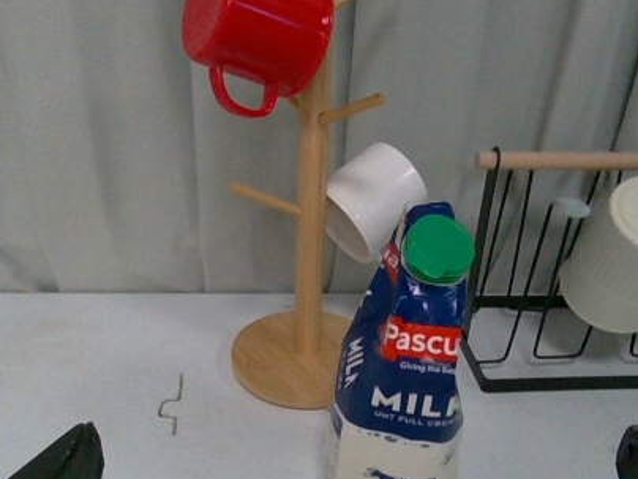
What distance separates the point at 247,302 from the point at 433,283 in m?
0.349

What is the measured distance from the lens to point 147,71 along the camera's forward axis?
503mm

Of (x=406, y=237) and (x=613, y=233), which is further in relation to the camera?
(x=613, y=233)

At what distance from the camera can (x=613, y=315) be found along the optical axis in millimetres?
482

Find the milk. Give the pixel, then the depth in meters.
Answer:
[401, 383], 0.299 meters

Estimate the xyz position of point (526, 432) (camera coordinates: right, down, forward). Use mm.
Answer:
(157, 146, 473)

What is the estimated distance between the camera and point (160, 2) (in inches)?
18.94

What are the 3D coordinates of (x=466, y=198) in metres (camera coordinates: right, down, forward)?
(0.133, -0.036, 0.583)

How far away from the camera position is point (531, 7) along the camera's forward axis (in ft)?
1.691

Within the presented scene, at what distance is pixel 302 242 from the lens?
47.4cm

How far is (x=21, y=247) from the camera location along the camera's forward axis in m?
0.584

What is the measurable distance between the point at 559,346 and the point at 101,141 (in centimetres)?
43.3

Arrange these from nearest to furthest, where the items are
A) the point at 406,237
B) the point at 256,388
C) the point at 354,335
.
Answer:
the point at 406,237 → the point at 354,335 → the point at 256,388

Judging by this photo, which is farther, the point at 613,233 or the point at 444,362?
the point at 613,233

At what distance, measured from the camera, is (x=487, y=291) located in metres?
0.623

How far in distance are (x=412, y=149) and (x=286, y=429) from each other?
256 millimetres

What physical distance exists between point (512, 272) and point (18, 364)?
0.451m

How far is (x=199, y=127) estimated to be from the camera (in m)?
0.515
